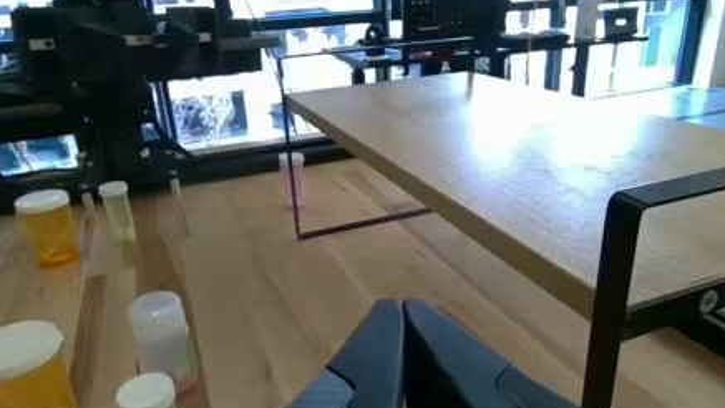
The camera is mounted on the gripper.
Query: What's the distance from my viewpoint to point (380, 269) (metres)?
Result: The camera is 0.482 m from point (380, 269).
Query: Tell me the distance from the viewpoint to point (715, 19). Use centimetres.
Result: Maybe 411.1 cm.
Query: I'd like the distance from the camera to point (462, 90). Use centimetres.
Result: It's roughly 47.4 cm from the lens.
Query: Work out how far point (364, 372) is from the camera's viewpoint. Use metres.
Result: Around 0.071 m.
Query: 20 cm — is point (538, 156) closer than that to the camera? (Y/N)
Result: N
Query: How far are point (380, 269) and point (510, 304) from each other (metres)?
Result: The distance is about 0.119 m.
